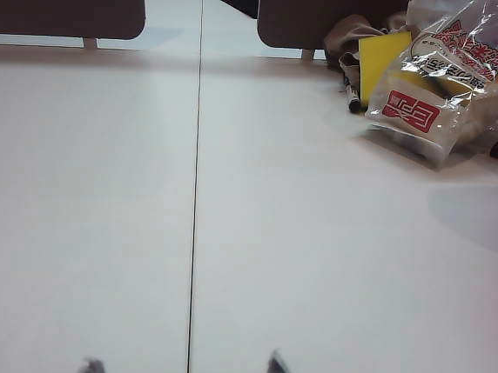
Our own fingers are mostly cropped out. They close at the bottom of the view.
How far does the crinkly plastic bag at 434,97 sit from the gripper fingertips? A rough figure will do. Write numbers in words.

four hundred forty-one millimetres

